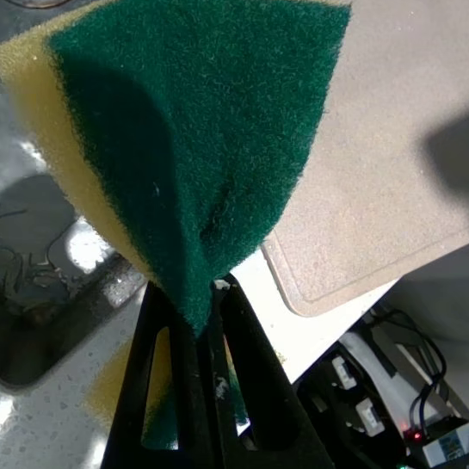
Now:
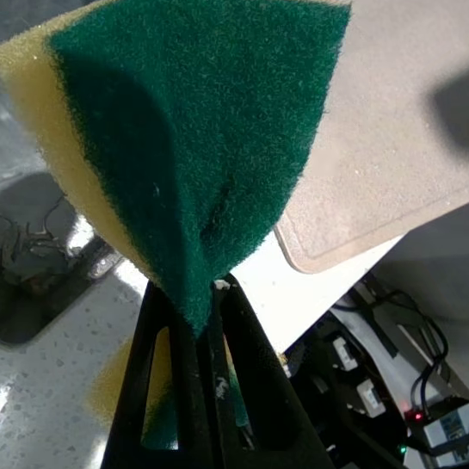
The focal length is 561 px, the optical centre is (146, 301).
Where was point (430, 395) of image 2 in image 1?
[429, 414]
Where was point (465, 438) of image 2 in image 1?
[464, 458]
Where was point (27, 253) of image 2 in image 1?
[29, 283]
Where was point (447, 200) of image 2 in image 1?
[441, 243]
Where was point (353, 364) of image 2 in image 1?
[352, 383]
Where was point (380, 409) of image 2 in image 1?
[379, 428]
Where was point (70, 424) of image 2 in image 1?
[72, 465]
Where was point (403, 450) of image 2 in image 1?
out of view
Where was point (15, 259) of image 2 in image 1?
[18, 289]
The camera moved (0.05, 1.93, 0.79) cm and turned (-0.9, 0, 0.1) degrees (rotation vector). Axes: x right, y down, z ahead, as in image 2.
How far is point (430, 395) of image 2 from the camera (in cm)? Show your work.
In image 1: (429, 414)
Lens distortion: small
Corrected for the turn = (429, 414) rotated by (0.9, 0, -0.1) degrees = (428, 404)
Parallax in y = 404 - 395 = 9 px, too small to triangulate
Depth ≈ 97.4 cm
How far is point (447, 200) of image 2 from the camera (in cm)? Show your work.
In image 1: (441, 243)
Lens distortion: small
Corrected for the turn = (441, 243) rotated by (0.9, 0, -0.1) degrees = (441, 234)
Parallax in y = 234 - 200 = 34 px
Pixels from centre = 234 - 301 = -67 px
Depth = (focal length × move down - pixels from centre × move ahead) / parallax = (561 × 1.93 - (-67) × 0.79) / 34 = (1082.73 - (-52.93)) / 34 = 1135.66 / 34 = 33.4 cm
